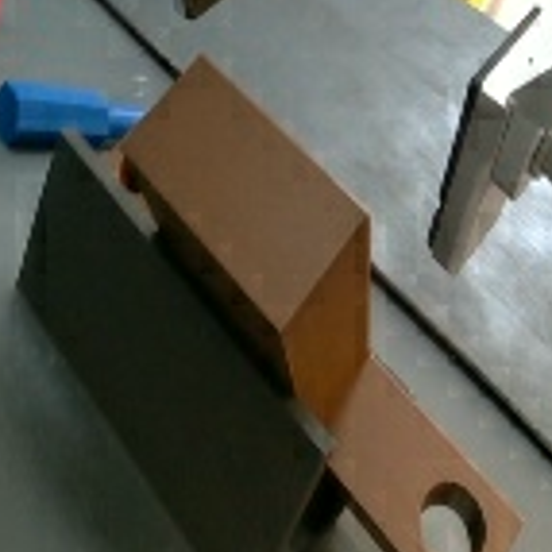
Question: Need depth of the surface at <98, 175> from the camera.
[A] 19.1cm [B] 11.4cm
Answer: [A] 19.1cm

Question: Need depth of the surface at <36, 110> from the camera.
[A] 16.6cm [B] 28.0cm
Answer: [B] 28.0cm

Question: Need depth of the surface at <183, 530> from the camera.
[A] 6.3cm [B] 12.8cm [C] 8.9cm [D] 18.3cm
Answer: [D] 18.3cm

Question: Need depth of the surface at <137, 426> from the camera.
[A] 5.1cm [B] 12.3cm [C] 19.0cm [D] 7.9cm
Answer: [C] 19.0cm

